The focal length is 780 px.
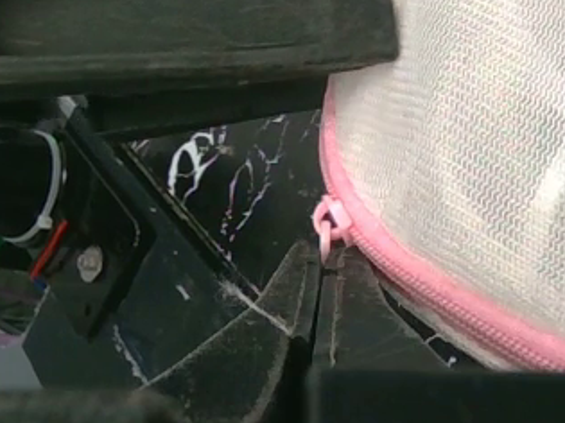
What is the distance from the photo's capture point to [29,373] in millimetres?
456

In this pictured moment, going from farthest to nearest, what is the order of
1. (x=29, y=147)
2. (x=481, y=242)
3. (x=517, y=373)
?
(x=29, y=147)
(x=481, y=242)
(x=517, y=373)

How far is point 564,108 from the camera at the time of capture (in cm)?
11.4

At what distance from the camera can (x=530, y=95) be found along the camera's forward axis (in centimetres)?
11.9

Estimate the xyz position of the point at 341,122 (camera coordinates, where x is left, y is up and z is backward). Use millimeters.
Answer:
(-12, 17, -146)

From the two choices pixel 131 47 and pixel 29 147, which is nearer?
pixel 131 47

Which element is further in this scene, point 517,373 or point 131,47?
point 131,47

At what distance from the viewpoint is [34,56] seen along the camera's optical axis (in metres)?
0.133

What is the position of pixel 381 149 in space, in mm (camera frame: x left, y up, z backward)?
(-18, 11, -139)

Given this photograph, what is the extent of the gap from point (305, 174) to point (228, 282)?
0.204 feet

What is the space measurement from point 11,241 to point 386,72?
358 millimetres

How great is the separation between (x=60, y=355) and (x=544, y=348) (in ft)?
1.183

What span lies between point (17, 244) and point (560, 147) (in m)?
0.393

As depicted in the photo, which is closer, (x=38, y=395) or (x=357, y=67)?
(x=38, y=395)

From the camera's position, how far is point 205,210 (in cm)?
37.2

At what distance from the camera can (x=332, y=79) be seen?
151 millimetres

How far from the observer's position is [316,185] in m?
0.324

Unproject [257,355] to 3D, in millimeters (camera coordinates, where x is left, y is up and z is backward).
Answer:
(2, -16, -90)

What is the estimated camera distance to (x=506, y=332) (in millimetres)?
118

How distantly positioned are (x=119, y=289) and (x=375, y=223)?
291 millimetres

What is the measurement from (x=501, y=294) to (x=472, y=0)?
51 mm

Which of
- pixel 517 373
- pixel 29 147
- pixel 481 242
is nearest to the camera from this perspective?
pixel 517 373

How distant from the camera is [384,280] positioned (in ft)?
0.441
